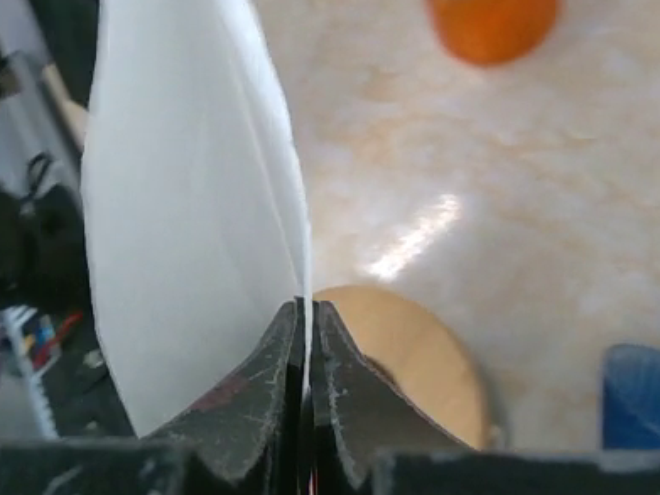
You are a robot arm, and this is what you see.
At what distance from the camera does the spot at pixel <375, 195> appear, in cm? Approx. 46.6 centimeters
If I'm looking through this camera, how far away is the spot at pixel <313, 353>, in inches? Approx. 4.4 inches
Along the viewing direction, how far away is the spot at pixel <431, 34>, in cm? Approx. 47.9 centimeters
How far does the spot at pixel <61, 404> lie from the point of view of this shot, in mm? Approx. 548 millimeters
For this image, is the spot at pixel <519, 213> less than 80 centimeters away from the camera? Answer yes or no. Yes
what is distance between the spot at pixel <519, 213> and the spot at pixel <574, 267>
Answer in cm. Approx. 4.8 centimeters
